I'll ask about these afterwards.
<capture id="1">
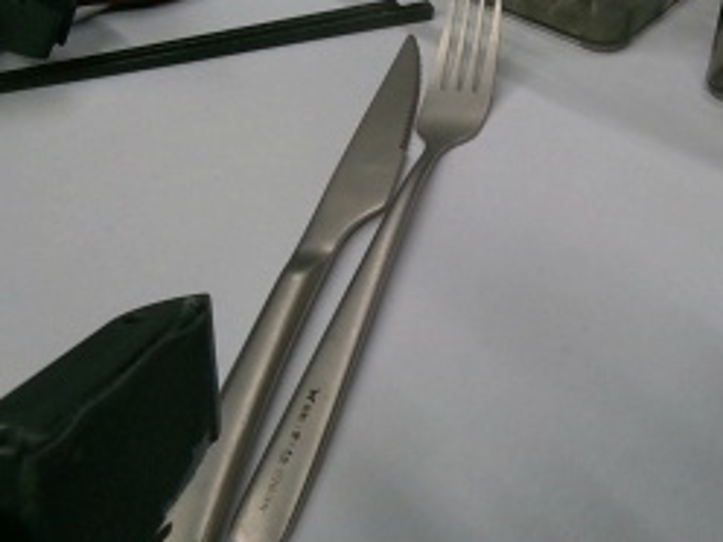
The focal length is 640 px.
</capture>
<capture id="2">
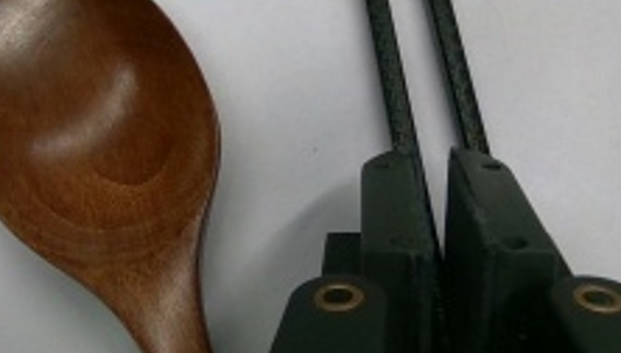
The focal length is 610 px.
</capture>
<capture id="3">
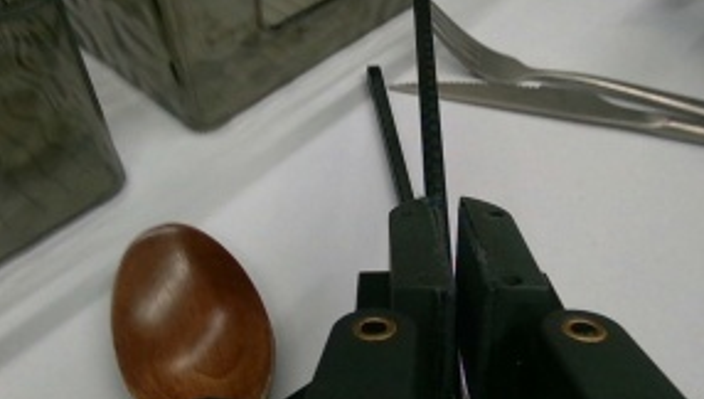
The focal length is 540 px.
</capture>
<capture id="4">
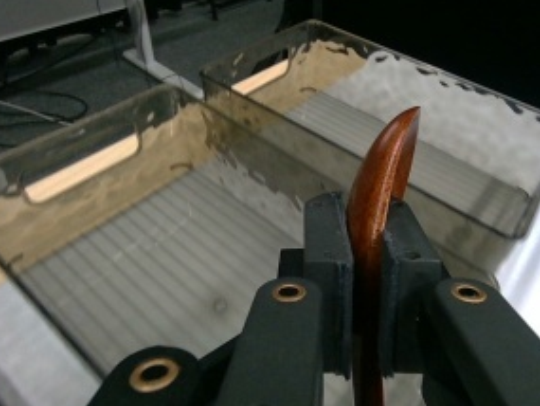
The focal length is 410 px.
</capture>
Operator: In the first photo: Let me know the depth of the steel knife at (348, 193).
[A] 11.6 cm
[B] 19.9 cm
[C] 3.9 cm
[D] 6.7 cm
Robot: B
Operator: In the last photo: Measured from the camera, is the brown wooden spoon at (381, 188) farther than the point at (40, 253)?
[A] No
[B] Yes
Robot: A
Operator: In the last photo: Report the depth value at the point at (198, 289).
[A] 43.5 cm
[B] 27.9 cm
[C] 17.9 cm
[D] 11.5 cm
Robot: B
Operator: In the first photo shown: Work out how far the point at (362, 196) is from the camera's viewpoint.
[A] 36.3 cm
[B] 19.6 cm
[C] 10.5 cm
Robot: B
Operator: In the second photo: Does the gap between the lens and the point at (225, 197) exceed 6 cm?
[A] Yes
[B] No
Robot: A
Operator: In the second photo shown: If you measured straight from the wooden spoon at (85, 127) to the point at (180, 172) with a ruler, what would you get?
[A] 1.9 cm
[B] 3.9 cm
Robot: A
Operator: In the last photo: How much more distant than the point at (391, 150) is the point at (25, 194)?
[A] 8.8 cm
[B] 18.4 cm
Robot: B
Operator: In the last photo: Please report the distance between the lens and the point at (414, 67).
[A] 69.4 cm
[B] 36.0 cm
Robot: B
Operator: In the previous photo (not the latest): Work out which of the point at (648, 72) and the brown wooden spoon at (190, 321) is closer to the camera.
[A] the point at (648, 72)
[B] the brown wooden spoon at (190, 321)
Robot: B
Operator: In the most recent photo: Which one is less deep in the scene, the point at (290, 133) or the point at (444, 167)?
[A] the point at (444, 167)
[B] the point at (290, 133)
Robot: B
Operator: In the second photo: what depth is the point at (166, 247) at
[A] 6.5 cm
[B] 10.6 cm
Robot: B
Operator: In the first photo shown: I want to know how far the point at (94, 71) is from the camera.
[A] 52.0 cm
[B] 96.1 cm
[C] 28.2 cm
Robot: C
